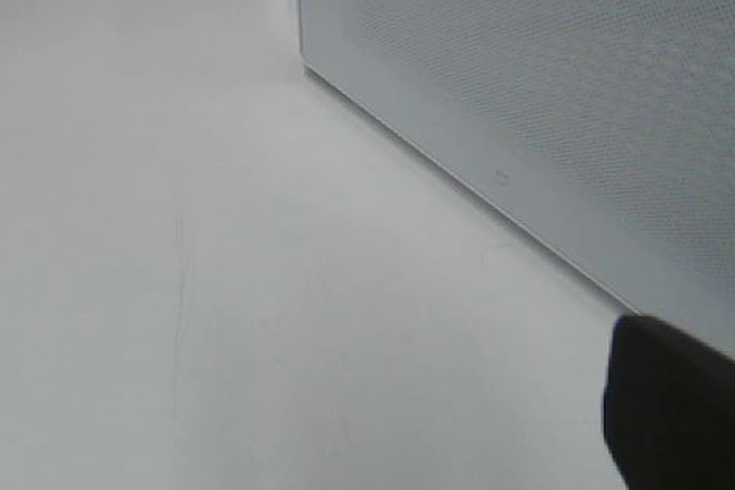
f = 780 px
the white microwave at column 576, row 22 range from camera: 34.0 centimeters
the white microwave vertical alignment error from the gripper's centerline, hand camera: 2.1 centimeters up
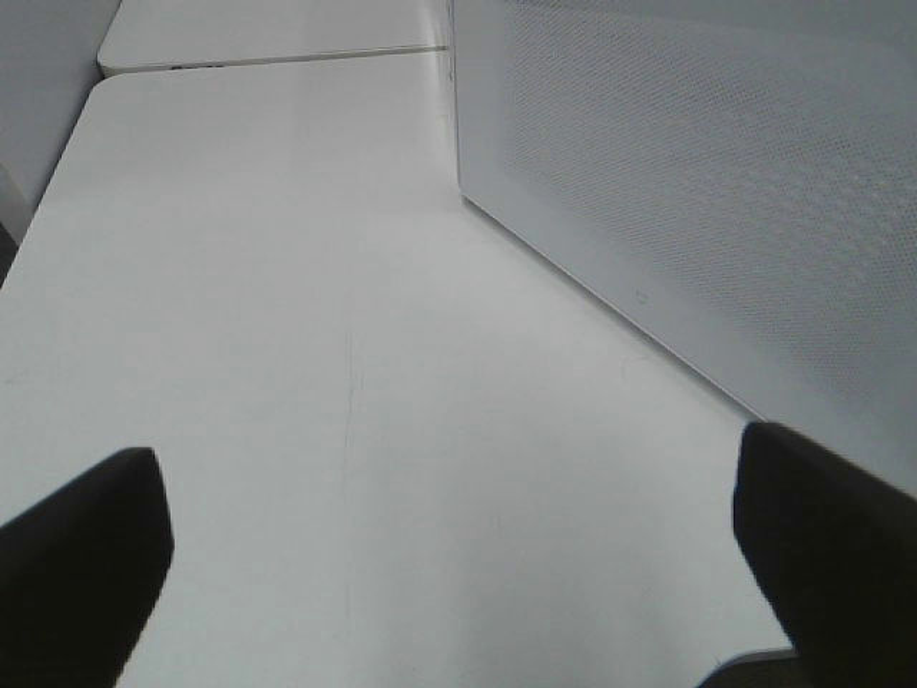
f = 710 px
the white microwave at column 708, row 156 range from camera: 34.0 centimeters
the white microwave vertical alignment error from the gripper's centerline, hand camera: 2.1 centimeters up
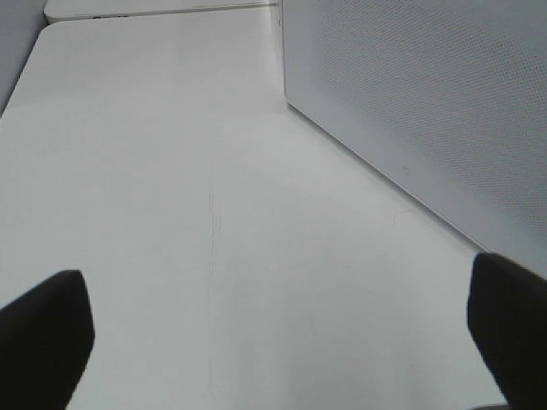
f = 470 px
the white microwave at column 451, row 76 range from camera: 34.0 centimeters
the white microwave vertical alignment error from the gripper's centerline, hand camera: 2.1 centimeters up
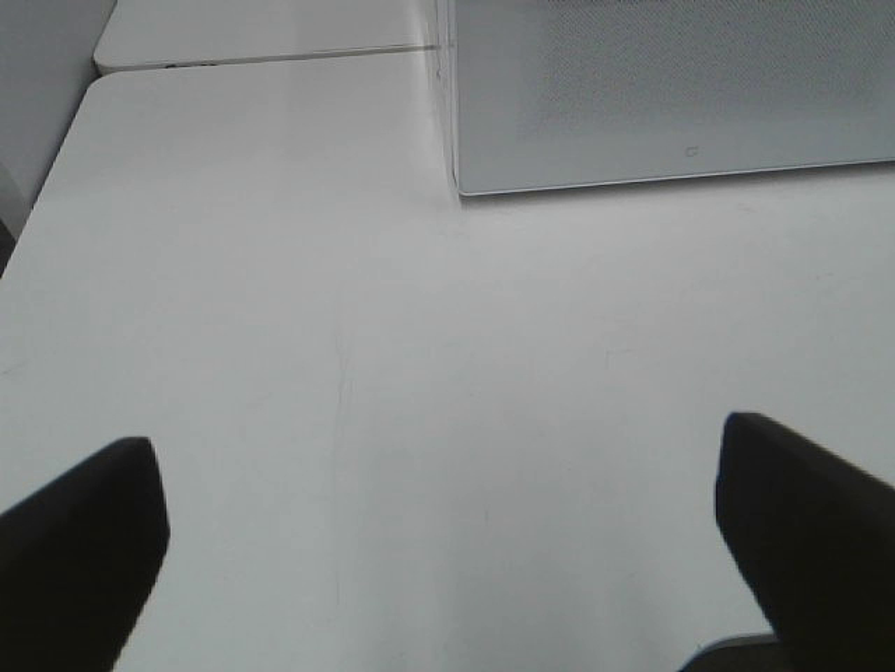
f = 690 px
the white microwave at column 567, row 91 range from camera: 48.4 centimeters
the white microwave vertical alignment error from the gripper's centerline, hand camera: 4.0 centimeters up
